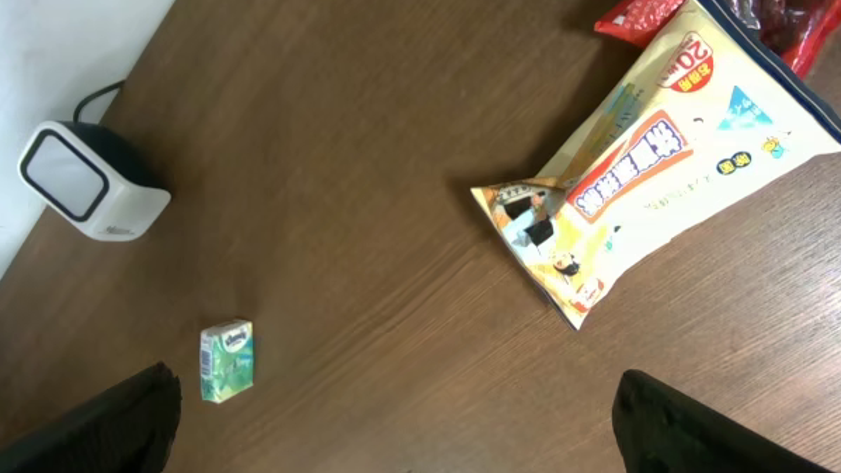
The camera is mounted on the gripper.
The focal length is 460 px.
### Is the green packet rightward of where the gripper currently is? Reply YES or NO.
NO

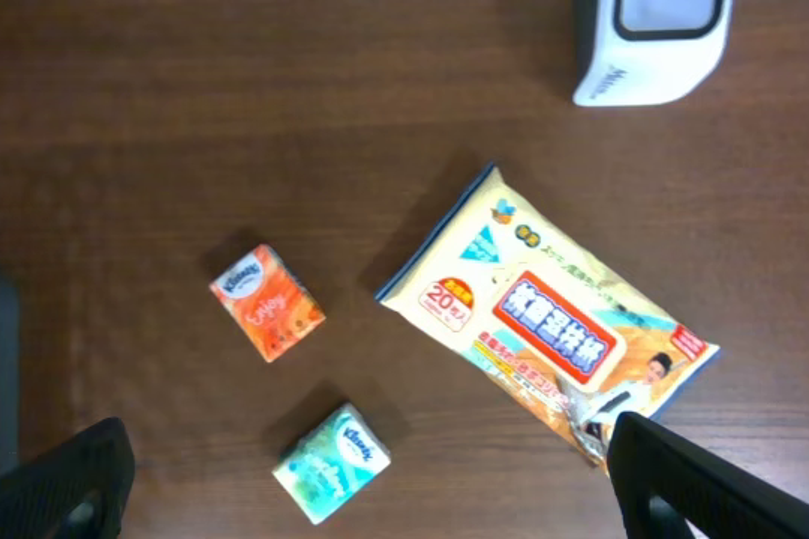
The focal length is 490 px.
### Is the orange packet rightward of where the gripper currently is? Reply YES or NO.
NO

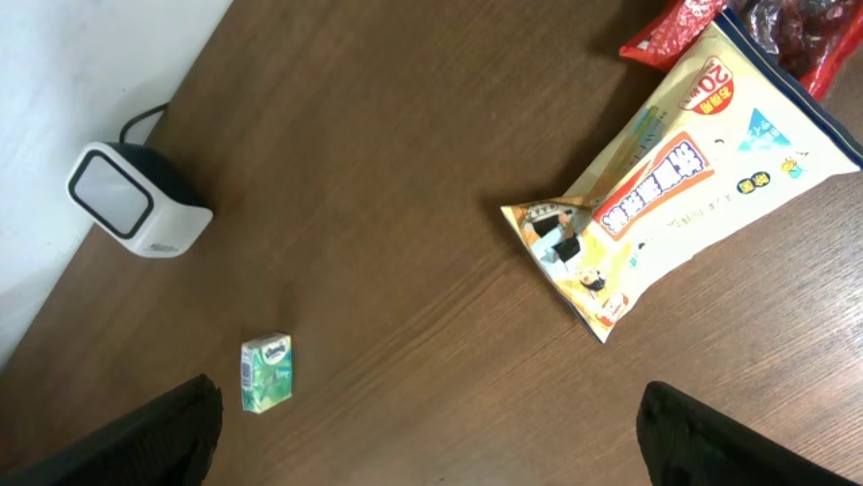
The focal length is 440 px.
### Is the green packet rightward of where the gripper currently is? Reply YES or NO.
NO

